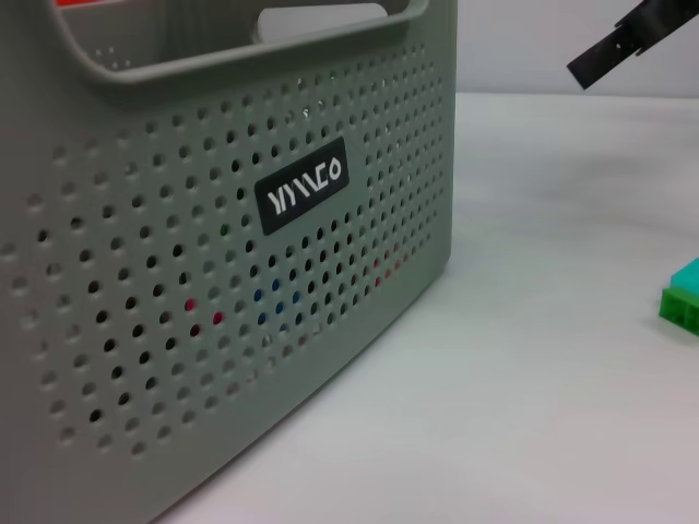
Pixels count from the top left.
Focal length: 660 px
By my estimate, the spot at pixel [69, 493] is 20.6 cm from the camera.
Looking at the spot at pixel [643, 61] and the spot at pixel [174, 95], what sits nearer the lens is the spot at pixel [174, 95].
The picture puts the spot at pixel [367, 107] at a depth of 29.1 cm.
